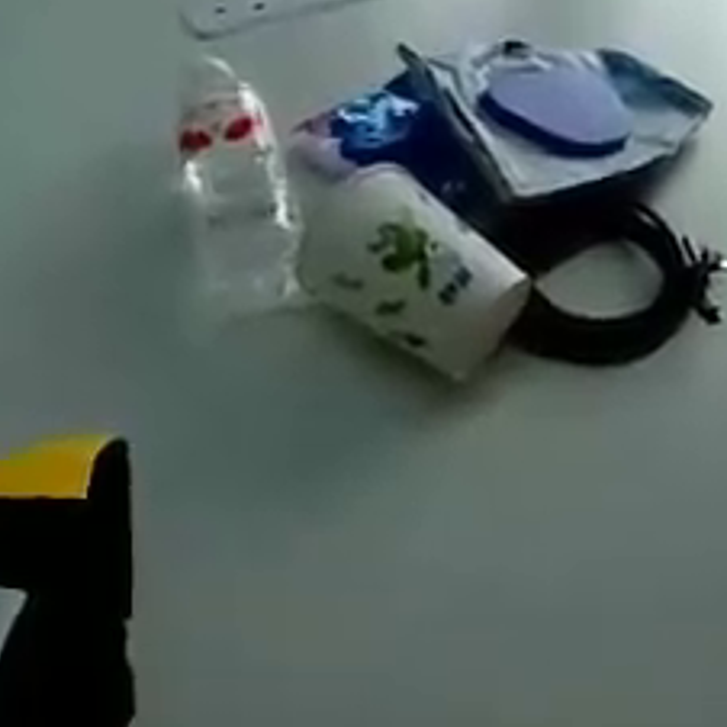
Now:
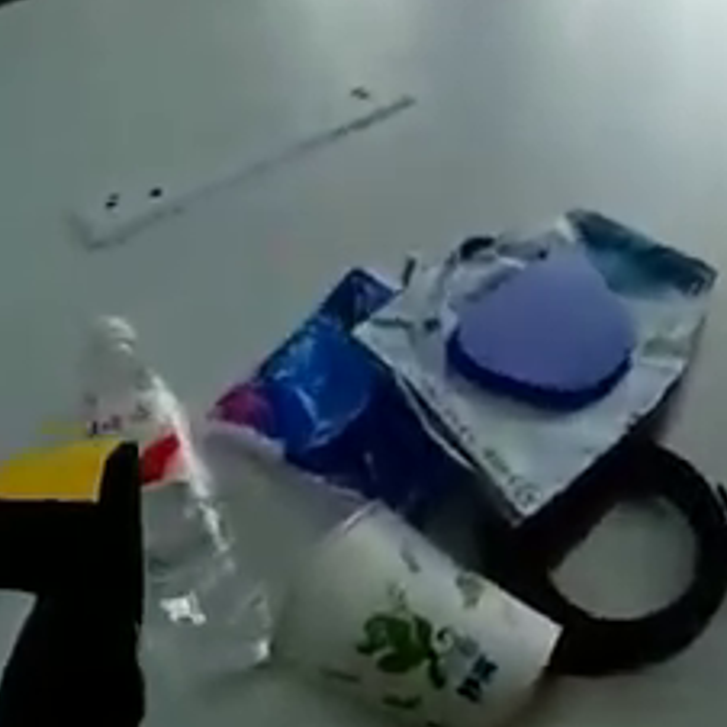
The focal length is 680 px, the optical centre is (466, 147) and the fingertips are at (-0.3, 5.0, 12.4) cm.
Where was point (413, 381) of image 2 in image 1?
[448, 100]
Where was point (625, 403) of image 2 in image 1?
[615, 162]
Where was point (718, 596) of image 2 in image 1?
[677, 321]
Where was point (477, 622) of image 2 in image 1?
[464, 245]
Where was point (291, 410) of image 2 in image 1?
[349, 131]
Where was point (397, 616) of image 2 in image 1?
[403, 225]
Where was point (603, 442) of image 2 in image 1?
[589, 175]
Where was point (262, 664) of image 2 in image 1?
[288, 301]
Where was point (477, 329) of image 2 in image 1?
[505, 89]
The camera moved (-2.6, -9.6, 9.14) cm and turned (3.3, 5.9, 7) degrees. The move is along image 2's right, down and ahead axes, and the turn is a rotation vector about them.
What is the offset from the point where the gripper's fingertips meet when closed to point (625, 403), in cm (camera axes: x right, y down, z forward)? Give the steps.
Same point in image 1: (615, 162)
Lens distortion: too large to triangulate
Depth ≈ 29.2 cm
Right of the camera ≈ 7.3 cm
Down from the camera ≈ 11.8 cm
Offset = (right, down, depth) - fingertips = (7.3, 11.8, 29.2) - (-0.3, 5.0, 12.4) = (7.6, 6.8, 16.8) cm
Between the fingers? no
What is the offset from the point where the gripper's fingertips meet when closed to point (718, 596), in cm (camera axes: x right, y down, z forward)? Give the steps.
Same point in image 1: (677, 321)
Lens distortion: too large to triangulate
Depth ≈ 22.4 cm
Right of the camera ≈ 10.5 cm
Down from the camera ≈ 18.7 cm
Offset = (right, down, depth) - fingertips = (10.5, 18.7, 22.4) - (-0.3, 5.0, 12.4) = (10.8, 13.7, 10.0) cm
Between the fingers? no
